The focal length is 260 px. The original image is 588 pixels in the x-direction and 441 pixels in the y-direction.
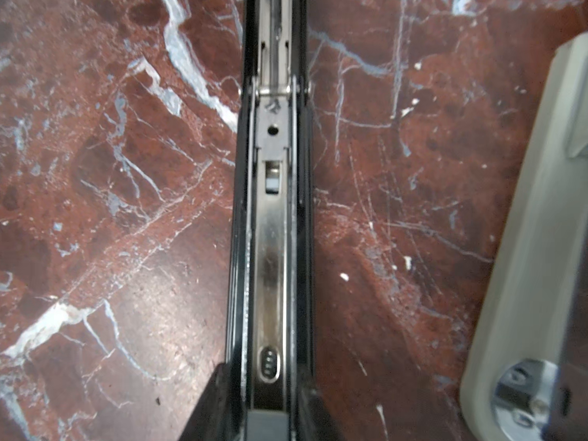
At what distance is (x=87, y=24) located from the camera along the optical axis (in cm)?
12.4

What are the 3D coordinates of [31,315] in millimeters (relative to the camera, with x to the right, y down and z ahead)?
(-120, 41, 105)

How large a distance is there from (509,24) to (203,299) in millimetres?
173

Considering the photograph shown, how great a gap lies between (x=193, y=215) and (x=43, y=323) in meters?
0.08

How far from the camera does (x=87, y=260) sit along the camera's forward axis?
0.358ft

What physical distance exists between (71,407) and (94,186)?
0.301 feet

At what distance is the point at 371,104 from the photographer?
0.405ft

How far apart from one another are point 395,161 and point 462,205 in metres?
0.03

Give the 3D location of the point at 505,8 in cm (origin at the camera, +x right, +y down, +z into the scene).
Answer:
(9.0, -8.7, 13.1)

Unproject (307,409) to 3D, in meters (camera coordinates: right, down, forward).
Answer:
(0.003, 0.046, 0.070)

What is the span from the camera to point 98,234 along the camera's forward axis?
0.11 meters

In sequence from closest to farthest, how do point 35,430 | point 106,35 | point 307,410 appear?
point 307,410 < point 35,430 < point 106,35

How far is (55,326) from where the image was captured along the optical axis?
0.10 m

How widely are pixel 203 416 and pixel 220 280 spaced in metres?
0.05

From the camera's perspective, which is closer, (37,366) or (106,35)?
(37,366)

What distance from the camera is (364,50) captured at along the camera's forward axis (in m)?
0.13

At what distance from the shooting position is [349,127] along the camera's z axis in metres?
0.12

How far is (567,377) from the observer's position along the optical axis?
0.305ft

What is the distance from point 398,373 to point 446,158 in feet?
0.28

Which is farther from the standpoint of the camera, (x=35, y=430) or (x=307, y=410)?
(x=35, y=430)

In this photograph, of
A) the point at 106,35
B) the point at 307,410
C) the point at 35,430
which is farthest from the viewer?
the point at 106,35

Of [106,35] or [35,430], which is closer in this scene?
[35,430]

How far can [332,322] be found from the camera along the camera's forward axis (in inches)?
4.37
